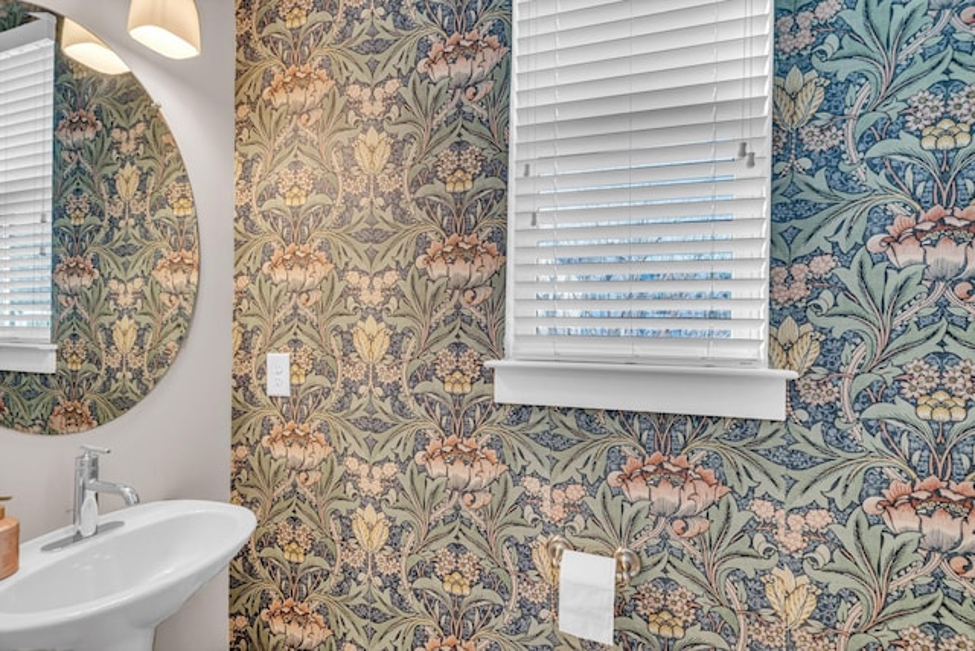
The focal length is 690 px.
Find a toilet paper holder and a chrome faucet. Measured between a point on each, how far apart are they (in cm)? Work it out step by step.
Toilet paper holder: pixel (619, 555), depth ≈ 140.0 cm
Chrome faucet: pixel (92, 490), depth ≈ 142.3 cm
Offset in the image plane ≈ 109.8 cm
Depth offset = 142.3 - 140.0 = 2.3 cm
Distance = √(offset in the image plane² + depth offset²) = √(109.8² + 2.3²) = 109.8 cm
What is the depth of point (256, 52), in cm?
182.9
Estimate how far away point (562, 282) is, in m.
1.452
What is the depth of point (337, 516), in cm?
169.6
